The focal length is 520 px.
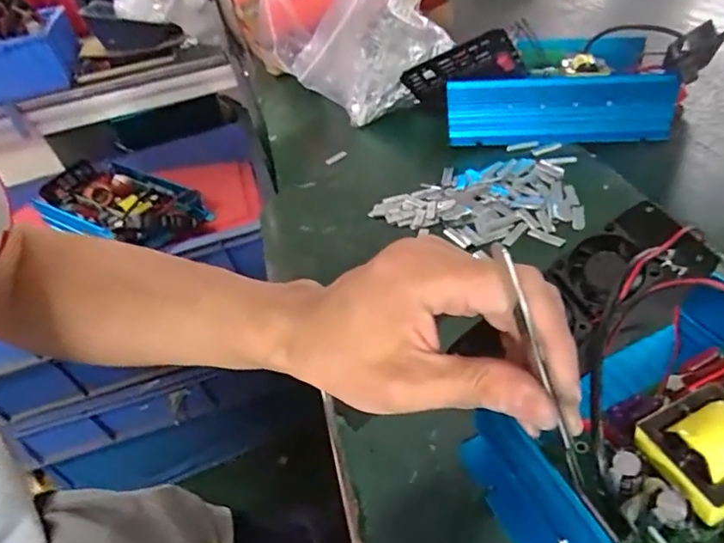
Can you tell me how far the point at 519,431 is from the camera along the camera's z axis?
20.1cm

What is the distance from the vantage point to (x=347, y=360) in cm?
21.3

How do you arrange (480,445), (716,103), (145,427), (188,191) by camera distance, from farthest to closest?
(145,427), (188,191), (716,103), (480,445)

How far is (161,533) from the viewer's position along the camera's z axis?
365 millimetres

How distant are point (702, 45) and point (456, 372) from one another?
1.310 feet

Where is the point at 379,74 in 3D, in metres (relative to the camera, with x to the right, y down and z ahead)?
(0.026, -0.217, 0.602)

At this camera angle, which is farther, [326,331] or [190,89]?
[190,89]

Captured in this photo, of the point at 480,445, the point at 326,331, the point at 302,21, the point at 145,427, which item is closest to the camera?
the point at 326,331

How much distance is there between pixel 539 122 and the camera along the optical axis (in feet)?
1.64

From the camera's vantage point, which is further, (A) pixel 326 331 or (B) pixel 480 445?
(B) pixel 480 445

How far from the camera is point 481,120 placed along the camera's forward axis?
51.1 centimetres

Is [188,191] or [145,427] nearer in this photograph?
[188,191]

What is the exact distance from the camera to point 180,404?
1.00 m

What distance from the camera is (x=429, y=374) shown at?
7.81 inches

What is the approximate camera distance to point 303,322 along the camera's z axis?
23.1cm

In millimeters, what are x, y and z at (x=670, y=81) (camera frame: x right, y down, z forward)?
(276, -169, 435)

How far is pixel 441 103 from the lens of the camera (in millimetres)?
566

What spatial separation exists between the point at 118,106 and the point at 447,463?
98.4cm

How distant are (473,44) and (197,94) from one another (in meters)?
0.70

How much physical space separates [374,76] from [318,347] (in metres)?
0.46

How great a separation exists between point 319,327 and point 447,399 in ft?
0.21

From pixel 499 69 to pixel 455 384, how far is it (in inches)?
15.16

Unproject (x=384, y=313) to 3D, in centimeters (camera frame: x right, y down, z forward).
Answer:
(1.0, 1.7, 20.1)
